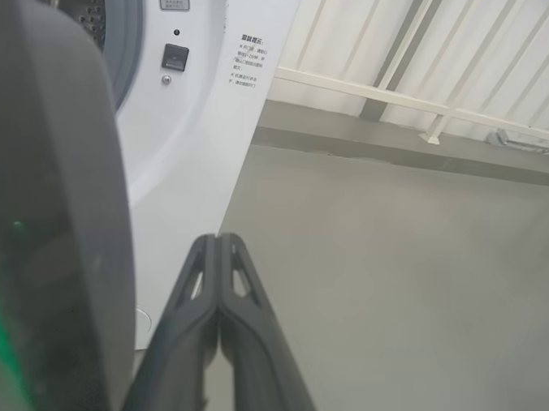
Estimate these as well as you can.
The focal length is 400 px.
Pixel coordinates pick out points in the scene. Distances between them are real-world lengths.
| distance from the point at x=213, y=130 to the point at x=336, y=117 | 1.26 meters. |
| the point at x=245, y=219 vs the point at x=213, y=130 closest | The point at x=213, y=130. |
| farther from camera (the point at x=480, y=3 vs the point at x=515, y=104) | The point at x=515, y=104. |
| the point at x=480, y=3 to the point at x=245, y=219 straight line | 1.09 meters. |
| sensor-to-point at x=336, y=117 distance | 1.57 meters. |
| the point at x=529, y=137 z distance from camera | 1.82 meters. |
